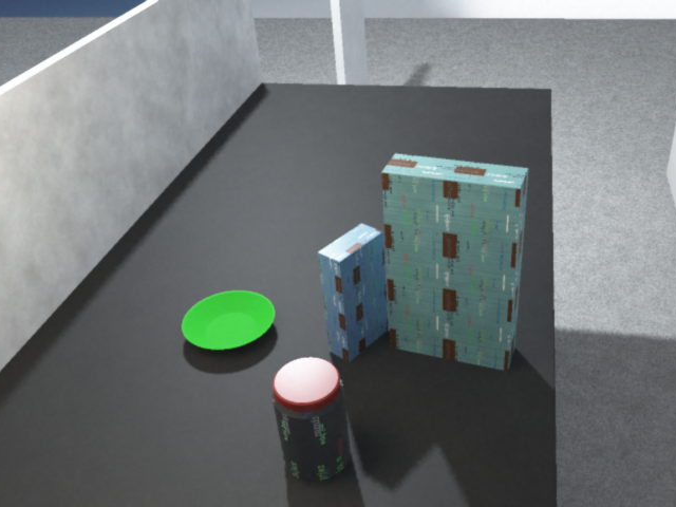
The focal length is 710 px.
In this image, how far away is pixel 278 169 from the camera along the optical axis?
5.102ft

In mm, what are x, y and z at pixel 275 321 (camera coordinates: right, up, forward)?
(-98, -107, 1114)

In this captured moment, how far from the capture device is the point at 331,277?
3.126 ft

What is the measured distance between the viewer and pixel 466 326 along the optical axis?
3.158ft

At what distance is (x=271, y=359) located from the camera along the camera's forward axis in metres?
1.04

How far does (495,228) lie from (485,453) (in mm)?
277

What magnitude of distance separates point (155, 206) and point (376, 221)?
46.0 centimetres

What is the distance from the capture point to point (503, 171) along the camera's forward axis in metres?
0.85

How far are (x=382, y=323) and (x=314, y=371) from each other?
0.841 feet

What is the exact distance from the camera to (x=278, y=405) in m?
0.80

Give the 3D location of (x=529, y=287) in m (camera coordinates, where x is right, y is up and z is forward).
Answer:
(0.310, -0.056, 1.131)

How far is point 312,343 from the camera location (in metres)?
1.06

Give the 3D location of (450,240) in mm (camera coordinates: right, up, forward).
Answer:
(143, 17, 895)

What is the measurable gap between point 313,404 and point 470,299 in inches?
10.86

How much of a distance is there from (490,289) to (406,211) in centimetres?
15.1

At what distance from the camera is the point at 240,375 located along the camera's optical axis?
101.9 centimetres

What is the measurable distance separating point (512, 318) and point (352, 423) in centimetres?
25.5

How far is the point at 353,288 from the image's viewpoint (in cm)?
96.8

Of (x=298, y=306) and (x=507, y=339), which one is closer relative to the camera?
(x=507, y=339)
